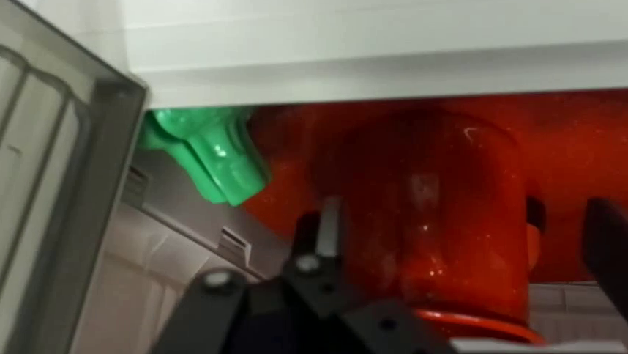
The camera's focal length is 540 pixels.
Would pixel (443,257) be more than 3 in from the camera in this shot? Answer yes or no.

yes

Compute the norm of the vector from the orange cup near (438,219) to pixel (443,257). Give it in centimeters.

1.4 cm

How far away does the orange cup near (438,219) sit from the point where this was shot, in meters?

0.185 m

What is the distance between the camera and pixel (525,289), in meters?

0.192 m

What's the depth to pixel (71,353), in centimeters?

14.0 cm

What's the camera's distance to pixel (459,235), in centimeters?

18.4 cm

